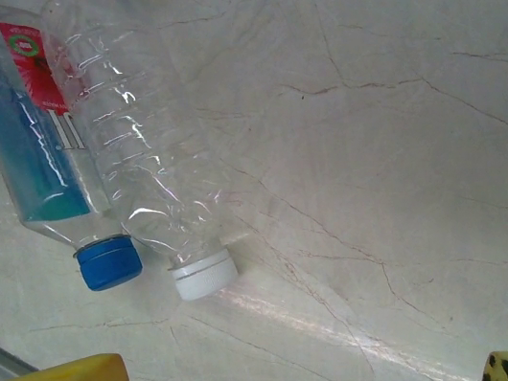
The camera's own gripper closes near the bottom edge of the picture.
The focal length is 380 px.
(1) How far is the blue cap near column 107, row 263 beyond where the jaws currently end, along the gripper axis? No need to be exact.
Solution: Still 10 centimetres.
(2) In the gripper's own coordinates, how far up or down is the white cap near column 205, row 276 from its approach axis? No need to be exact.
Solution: You'd move 3 centimetres down.
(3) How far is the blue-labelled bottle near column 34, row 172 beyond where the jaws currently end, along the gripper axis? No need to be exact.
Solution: Still 12 centimetres.
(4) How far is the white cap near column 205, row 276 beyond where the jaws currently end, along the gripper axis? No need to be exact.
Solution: Still 9 centimetres.
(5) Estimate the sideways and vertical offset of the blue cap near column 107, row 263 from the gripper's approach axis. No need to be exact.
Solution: Go 10 centimetres to the left and 3 centimetres down.
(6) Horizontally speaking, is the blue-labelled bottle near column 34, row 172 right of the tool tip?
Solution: no
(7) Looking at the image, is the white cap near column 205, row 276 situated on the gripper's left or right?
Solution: Left, as far as I can tell.
